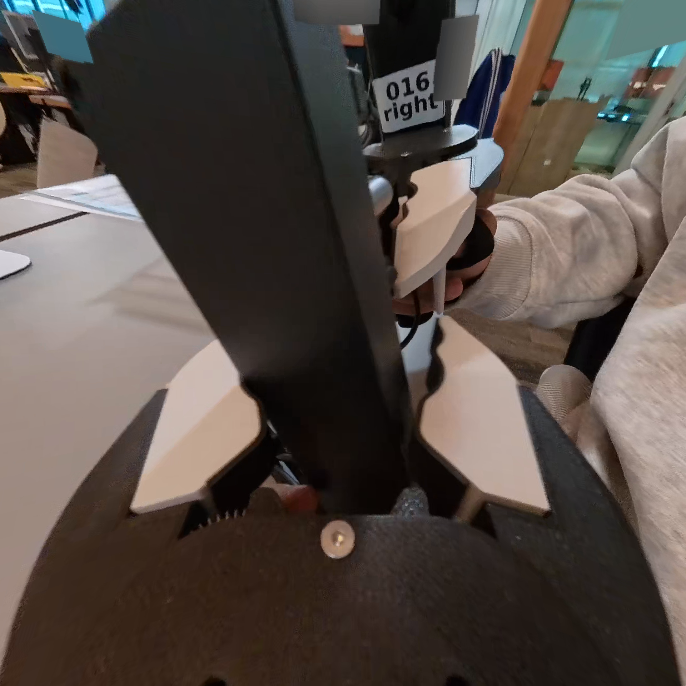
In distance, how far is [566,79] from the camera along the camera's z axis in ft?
14.32

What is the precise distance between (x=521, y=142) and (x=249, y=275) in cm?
476.0

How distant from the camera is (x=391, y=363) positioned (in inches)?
2.98

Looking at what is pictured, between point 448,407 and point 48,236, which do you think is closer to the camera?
point 448,407

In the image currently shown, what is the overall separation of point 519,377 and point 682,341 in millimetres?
1247

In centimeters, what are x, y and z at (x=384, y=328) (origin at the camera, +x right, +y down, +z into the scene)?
(1.0, -0.4, 7.1)

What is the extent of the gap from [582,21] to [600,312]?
6.51 m

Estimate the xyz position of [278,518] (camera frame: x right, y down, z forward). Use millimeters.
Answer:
(-12, 32, 53)

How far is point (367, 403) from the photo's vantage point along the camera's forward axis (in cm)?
7.3

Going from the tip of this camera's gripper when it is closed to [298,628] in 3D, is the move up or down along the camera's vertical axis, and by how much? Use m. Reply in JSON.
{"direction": "down", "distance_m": 0.049}

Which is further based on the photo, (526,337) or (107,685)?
(526,337)

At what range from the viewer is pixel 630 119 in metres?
3.57

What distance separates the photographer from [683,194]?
0.714 feet

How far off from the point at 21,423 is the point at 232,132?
264 millimetres

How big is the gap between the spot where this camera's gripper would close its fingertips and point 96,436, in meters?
0.18

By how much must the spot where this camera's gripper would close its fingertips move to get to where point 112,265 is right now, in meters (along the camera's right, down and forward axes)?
(-0.285, -0.088, 0.214)

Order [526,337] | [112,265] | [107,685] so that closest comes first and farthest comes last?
1. [107,685]
2. [112,265]
3. [526,337]

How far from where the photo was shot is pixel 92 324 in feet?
0.90

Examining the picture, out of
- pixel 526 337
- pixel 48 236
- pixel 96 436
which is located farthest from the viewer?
pixel 526 337

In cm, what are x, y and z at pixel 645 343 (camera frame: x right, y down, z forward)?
(21.3, 0.0, 20.3)

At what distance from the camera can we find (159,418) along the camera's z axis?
78mm

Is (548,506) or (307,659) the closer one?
(307,659)

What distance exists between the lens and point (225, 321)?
0.236ft

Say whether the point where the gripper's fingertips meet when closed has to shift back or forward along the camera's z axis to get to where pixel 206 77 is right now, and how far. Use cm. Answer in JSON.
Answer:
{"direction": "back", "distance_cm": 10.2}

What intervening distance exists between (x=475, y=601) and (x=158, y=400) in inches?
3.41

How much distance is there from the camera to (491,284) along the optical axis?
0.26 meters

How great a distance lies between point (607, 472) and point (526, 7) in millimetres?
7031
